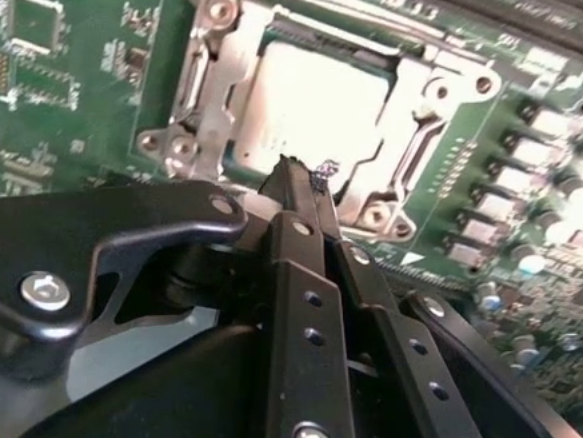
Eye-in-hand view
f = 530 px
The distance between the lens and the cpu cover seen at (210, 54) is 16.1 cm.
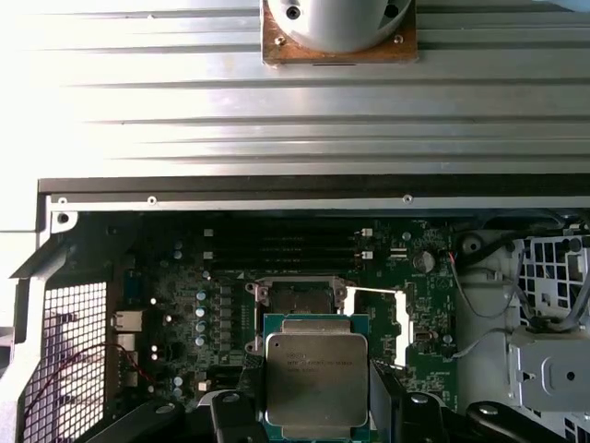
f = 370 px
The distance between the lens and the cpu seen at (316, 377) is 14.5 cm.
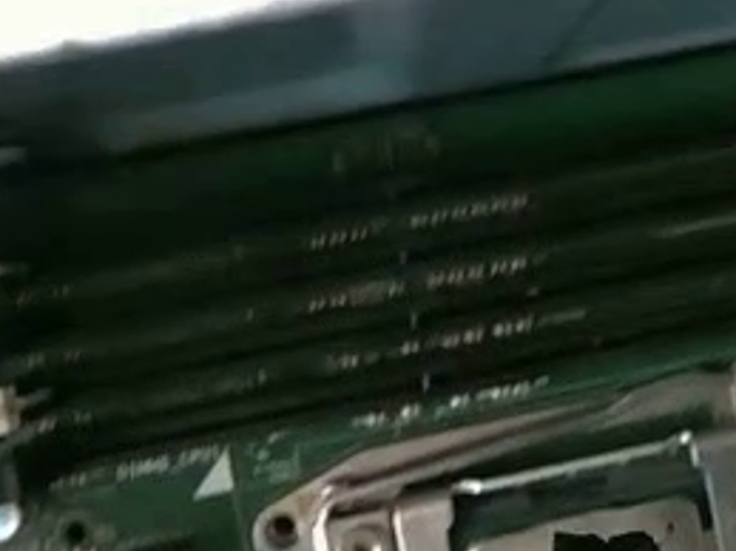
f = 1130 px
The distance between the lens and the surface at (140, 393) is 19.1 cm.
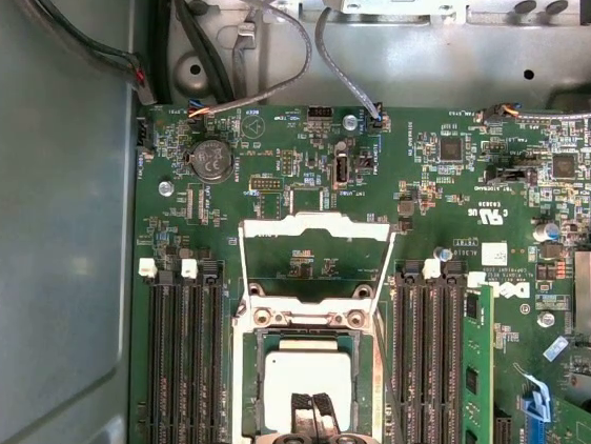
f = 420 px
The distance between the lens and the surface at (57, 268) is 14.9 cm.
